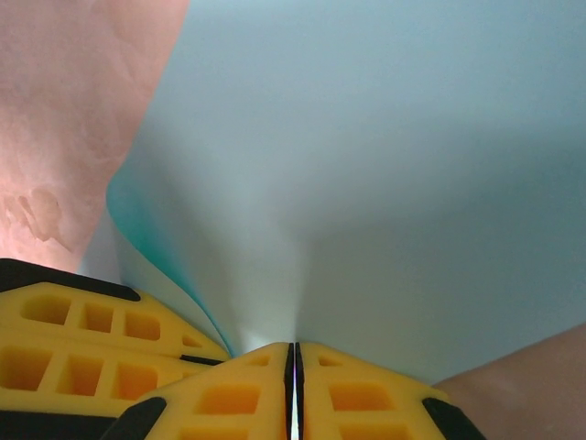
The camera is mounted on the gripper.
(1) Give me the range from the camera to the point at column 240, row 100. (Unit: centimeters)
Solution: 8.4 centimeters
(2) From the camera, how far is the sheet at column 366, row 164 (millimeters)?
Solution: 71 millimeters
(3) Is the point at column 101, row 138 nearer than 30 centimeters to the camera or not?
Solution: Yes
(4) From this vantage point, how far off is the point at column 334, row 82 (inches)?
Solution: 2.8 inches
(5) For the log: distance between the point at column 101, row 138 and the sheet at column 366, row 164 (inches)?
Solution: 3.7 inches
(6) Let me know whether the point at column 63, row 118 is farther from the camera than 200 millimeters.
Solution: No
